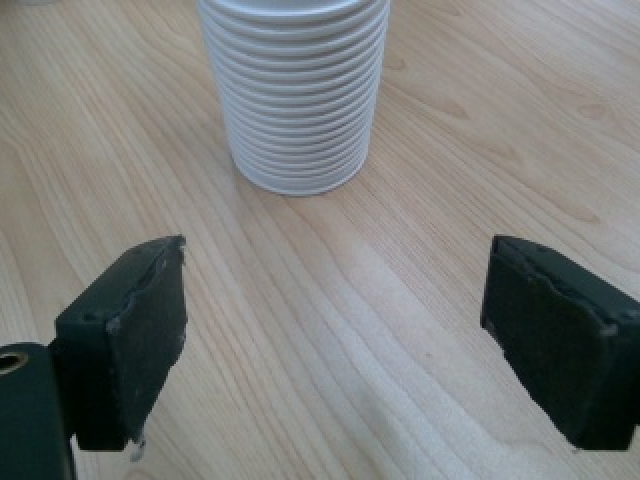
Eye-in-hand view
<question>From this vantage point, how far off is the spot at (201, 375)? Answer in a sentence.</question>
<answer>The range from the camera to the spot at (201, 375) is 171 mm.</answer>
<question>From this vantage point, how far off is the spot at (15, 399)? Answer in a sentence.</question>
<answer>The range from the camera to the spot at (15, 399) is 55 mm.</answer>
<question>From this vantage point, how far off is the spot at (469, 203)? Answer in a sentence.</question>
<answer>The range from the camera to the spot at (469, 203) is 213 mm.</answer>
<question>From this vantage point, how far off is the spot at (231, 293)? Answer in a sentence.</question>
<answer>The range from the camera to the spot at (231, 293) is 188 mm.</answer>
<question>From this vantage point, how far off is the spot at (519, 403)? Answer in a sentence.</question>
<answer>The range from the camera to the spot at (519, 403) is 168 mm.</answer>
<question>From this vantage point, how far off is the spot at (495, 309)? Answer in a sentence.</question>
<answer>The range from the camera to the spot at (495, 309) is 95 mm.</answer>
